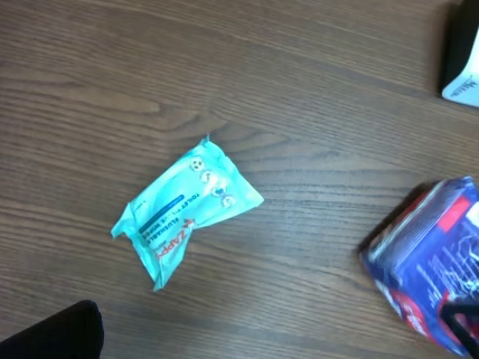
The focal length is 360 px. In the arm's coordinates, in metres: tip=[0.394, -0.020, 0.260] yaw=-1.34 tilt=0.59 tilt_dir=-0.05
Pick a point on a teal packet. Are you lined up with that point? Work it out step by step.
Teal packet: pixel (200, 192)
Going straight down, the gripper lands at: (234, 254)
Error right in the image: about -0.032 m
Error up in the image: about 0.057 m
Image right, in the arm's axes = (cos(yaw), sin(yaw)) = (cos(-1.34), sin(-1.34)) = (0.229, -0.973)
Image up, in the arm's axes = (-sin(yaw), cos(yaw)) = (0.973, 0.229)
Move = error right * image right + error up * image up = -0.032 * (0.229, -0.973) + 0.057 * (0.973, 0.229) = (0.048, 0.044) m
Target = tip + move = (0.394, -0.020) + (0.048, 0.044) = (0.442, 0.024) m
Length of the move = sqrt(0.048^2 + 0.044^2) = 0.065 m
Lined up (within 0.02 m)? 0.065 >= 0.02, so no
